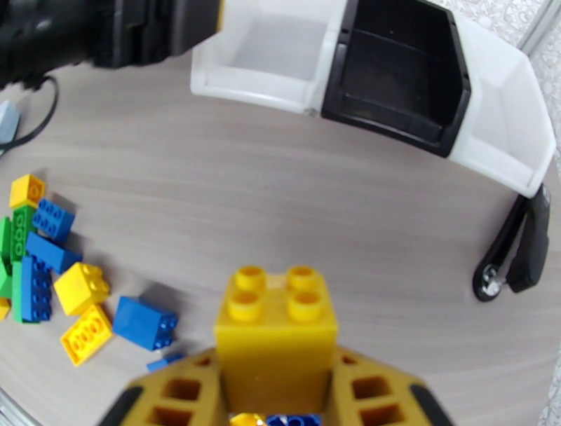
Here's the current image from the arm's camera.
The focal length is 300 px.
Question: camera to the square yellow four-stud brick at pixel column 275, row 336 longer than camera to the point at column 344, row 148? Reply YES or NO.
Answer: NO

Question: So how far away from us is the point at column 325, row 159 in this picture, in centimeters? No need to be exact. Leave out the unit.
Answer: 25

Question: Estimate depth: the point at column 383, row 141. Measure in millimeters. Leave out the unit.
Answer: 255

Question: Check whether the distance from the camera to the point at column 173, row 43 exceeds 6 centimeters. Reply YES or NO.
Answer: YES

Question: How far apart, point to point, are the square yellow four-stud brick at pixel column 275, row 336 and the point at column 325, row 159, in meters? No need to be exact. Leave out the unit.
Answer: 0.20

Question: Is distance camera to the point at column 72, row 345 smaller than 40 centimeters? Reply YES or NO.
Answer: YES

